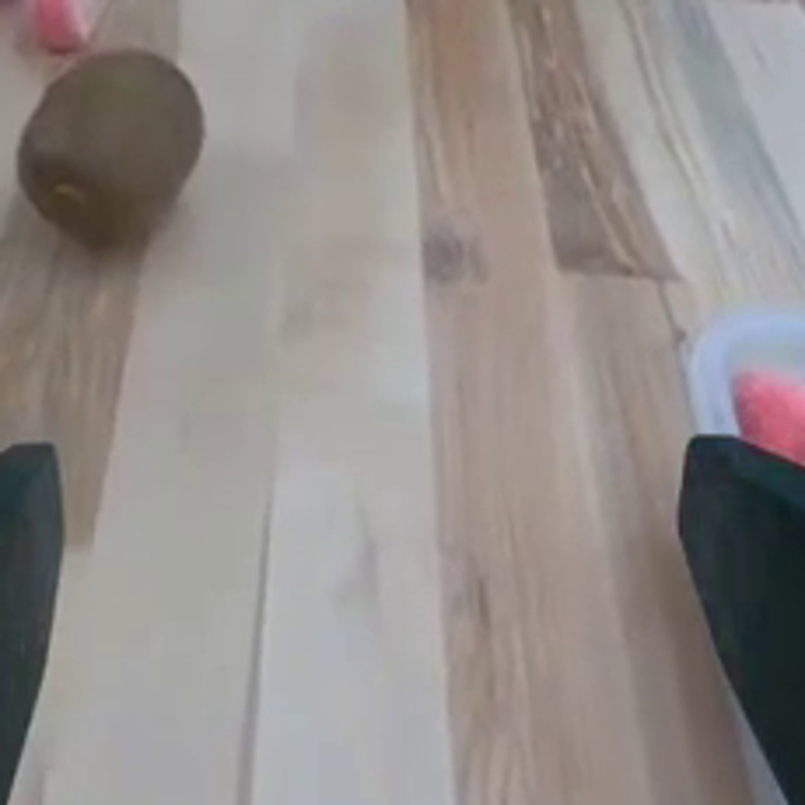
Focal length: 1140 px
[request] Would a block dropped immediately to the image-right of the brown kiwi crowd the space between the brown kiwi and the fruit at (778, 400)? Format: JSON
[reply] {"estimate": "yes"}
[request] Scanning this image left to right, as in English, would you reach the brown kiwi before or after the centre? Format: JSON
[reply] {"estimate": "before"}
